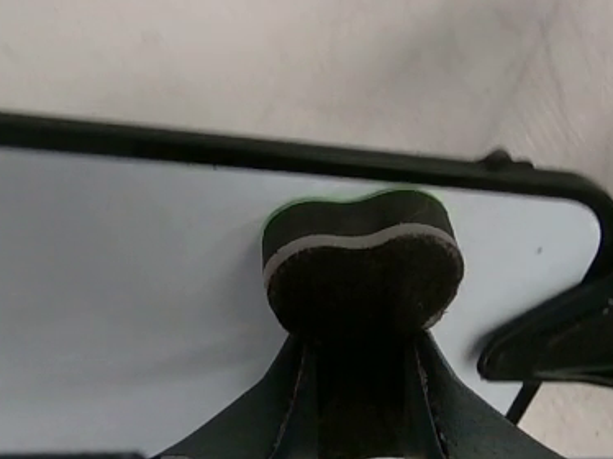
The surface at (422, 177) from the surface at (118, 181), distance, in mm? Return JSON.
Answer: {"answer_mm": 59}
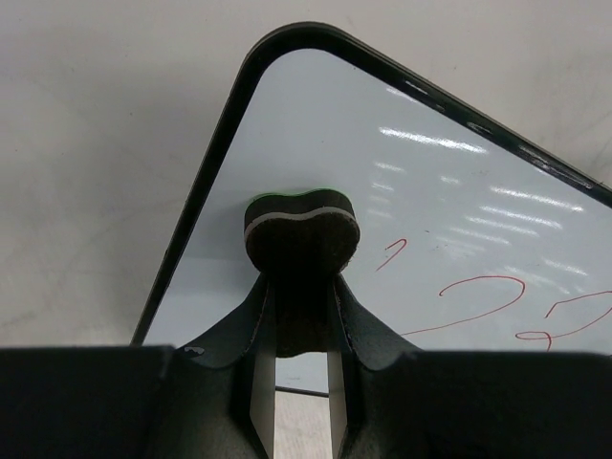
The surface at (391, 241) from the surface at (372, 303), distance, in mm? Return JSON.
Answer: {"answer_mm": 38}
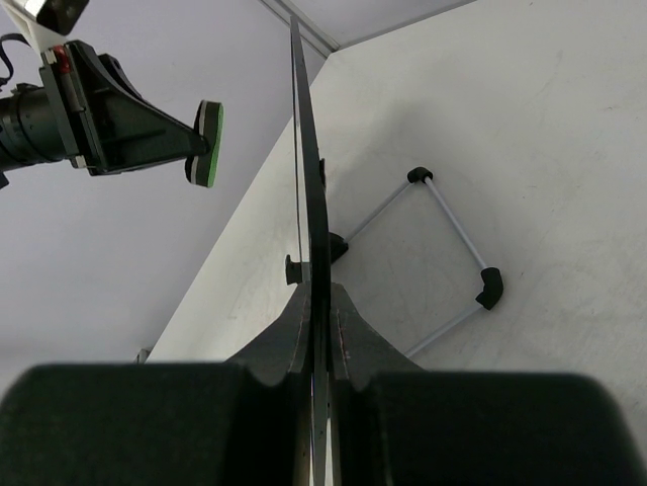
The surface at (217, 358) from the surface at (130, 85), distance, in mm? Return JSON.
Answer: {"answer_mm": 330}
